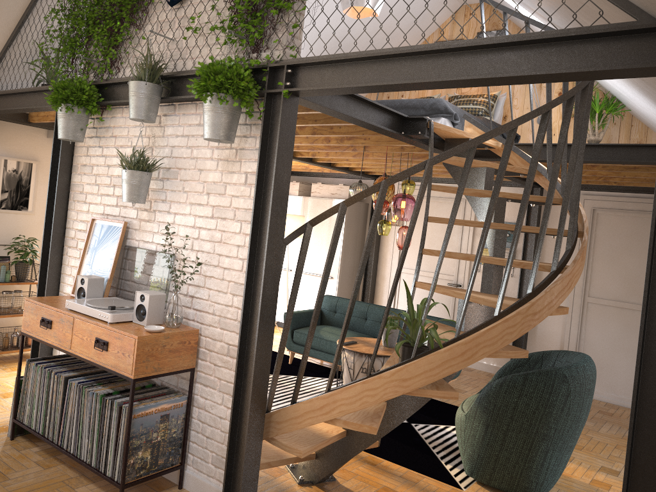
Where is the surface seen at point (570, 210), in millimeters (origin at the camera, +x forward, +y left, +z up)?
(3807, -1627, 77)

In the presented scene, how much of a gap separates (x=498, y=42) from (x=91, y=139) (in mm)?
3150

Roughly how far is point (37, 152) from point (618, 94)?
6.01 metres

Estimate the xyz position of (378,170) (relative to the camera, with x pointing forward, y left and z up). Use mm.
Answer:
(7247, -650, 653)

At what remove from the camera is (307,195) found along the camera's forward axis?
859 centimetres

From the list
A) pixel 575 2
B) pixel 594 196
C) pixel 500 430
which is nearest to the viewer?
pixel 575 2

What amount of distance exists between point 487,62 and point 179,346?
2252 millimetres

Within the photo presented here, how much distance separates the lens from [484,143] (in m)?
4.54

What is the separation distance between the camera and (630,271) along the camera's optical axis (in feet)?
20.6

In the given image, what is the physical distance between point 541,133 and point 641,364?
1.47 metres

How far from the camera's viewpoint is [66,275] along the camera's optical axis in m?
4.37

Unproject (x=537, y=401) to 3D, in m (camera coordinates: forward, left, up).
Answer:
(3.58, -1.32, -1.14)

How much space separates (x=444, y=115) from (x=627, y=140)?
2.48 meters

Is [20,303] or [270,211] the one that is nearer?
[270,211]

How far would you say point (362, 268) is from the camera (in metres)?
3.02

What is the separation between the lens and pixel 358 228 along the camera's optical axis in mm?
8207

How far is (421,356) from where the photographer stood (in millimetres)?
2943

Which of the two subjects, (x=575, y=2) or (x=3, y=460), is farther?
(x=3, y=460)

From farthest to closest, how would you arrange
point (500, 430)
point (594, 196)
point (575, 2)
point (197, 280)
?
point (594, 196) → point (500, 430) → point (197, 280) → point (575, 2)

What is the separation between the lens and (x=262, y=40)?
10.6 ft

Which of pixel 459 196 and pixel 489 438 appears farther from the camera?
pixel 489 438

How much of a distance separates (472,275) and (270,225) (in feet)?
3.61

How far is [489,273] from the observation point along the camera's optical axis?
11.8 feet
